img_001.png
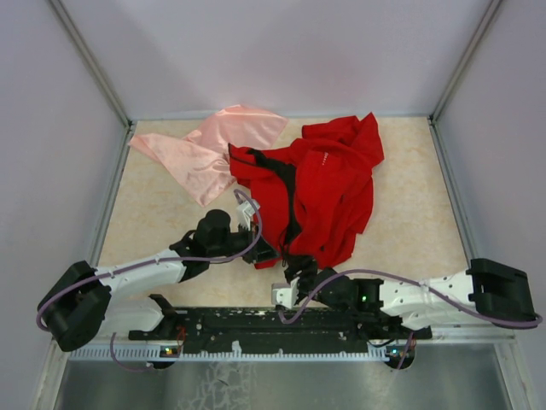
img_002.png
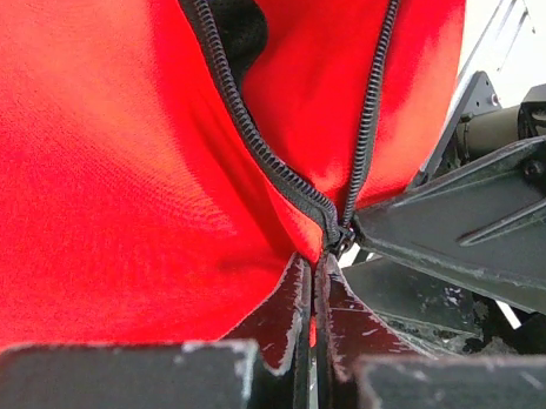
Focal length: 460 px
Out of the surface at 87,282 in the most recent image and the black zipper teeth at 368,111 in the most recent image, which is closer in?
the black zipper teeth at 368,111 in the most recent image
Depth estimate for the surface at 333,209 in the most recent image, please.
approx. 14.6 cm
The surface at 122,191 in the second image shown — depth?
approx. 18.0 cm
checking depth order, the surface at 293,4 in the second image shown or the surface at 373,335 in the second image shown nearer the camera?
the surface at 373,335 in the second image shown
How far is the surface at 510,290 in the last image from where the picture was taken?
approx. 13.6 cm
